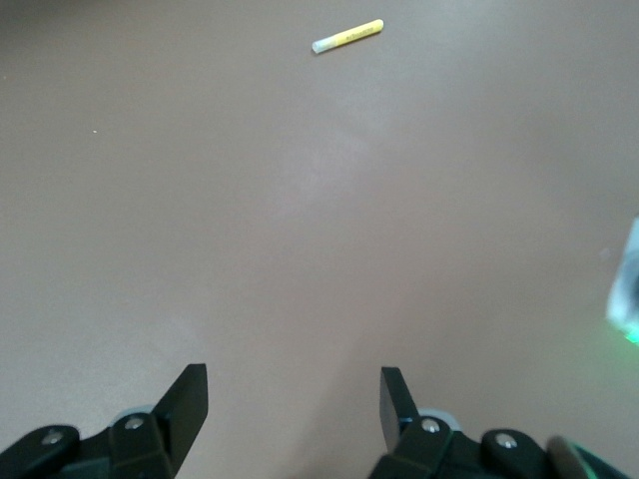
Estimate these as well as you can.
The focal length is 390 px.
In this picture, how far from the camera is the surface at <343, 205>, in cm? Answer: 47.3
Estimate the camera's range to the surface at <448, 312>. (Unit: cm) Answer: 43.7
The surface at <139, 386> further away than the surface at <603, 197>? Answer: no
distance from the surface at <327, 259> to the surface at <139, 386>, in cm? Answer: 22.6
